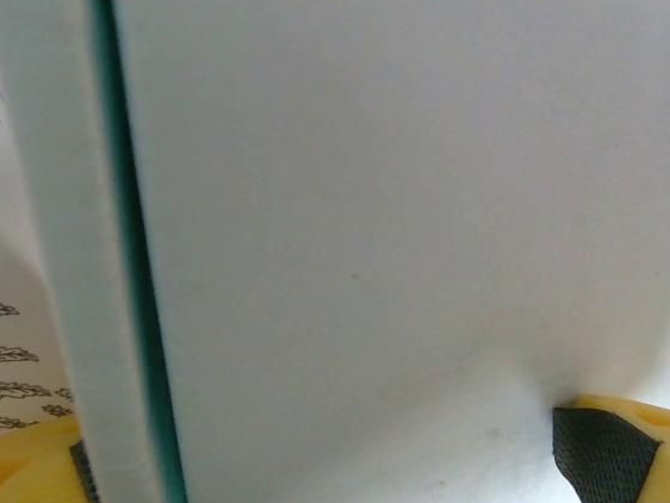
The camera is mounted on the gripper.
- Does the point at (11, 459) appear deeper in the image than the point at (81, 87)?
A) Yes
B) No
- A
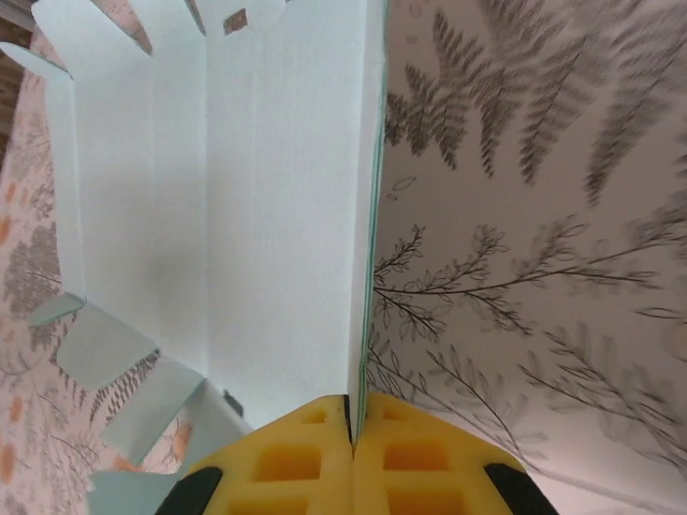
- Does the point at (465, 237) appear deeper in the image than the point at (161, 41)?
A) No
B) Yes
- A
